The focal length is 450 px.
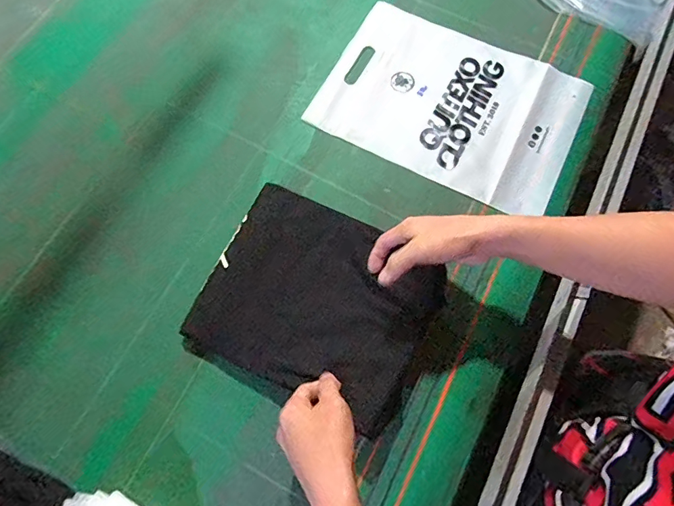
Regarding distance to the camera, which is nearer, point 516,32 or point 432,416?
point 432,416

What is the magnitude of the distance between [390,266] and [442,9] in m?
0.486

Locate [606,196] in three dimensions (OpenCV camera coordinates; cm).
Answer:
(39.6, -8.2, 62.6)

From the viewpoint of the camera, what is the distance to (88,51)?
0.717 metres

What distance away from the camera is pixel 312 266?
1.882 ft

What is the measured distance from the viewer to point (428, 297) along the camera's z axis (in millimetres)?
567

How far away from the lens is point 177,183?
0.660 metres

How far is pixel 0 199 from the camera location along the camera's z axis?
2.258 feet

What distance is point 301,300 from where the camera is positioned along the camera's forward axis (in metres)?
0.567

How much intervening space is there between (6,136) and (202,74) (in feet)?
0.996

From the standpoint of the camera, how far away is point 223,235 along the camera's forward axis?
636mm

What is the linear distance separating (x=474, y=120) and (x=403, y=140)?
10.8 centimetres

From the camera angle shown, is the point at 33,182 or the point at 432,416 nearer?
the point at 432,416

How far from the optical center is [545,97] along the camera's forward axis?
2.067ft

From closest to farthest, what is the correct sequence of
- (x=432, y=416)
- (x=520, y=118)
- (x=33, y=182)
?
(x=432, y=416), (x=520, y=118), (x=33, y=182)

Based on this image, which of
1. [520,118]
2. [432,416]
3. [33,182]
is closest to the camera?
[432,416]

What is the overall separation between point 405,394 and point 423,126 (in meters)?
0.367

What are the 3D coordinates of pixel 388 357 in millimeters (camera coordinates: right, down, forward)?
(65, 124, 553)

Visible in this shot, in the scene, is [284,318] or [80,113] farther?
[80,113]

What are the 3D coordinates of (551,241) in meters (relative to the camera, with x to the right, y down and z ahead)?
(0.211, -0.011, 0.427)

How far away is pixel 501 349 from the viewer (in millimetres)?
558

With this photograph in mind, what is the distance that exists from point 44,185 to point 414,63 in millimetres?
570

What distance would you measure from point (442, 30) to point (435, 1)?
6.5cm
